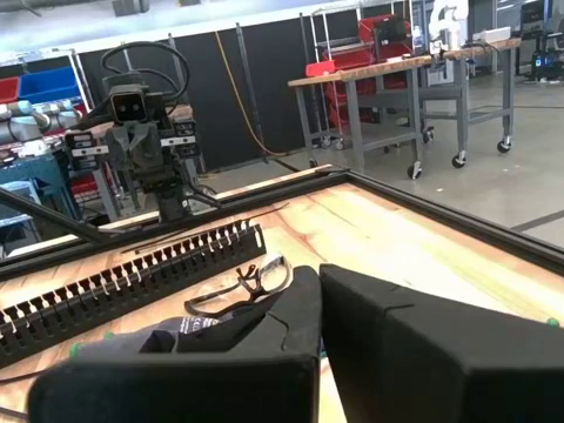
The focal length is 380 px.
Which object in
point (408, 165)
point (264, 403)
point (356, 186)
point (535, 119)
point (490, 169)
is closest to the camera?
point (264, 403)

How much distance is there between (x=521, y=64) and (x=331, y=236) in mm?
6790

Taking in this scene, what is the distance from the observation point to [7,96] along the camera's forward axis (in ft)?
11.008

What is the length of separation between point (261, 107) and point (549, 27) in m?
4.173

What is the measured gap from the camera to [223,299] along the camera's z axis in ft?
1.545

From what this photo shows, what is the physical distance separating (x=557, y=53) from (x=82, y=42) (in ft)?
20.745

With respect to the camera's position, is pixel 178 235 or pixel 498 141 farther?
pixel 498 141

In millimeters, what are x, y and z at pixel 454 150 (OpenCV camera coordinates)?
(1702, -598, 3748)

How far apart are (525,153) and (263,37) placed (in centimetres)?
304.7

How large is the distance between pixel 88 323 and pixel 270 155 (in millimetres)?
4426

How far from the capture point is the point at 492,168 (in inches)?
123.34

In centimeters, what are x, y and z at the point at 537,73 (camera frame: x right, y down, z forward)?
(380.3, -205.4, 561.4)

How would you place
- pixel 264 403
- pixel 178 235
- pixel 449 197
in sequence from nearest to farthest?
pixel 264 403
pixel 178 235
pixel 449 197

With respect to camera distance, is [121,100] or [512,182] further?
[512,182]

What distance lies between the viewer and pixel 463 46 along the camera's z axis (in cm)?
314.0

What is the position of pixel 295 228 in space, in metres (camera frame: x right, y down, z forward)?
(0.023, 0.029, 0.637)

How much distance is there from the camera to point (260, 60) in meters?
4.519

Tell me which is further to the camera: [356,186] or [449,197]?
[449,197]

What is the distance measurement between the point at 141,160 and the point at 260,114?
4.276m

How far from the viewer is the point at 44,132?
237.4 cm

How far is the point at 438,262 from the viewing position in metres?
0.453

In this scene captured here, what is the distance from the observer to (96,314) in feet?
1.525

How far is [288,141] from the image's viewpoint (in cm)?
486.8
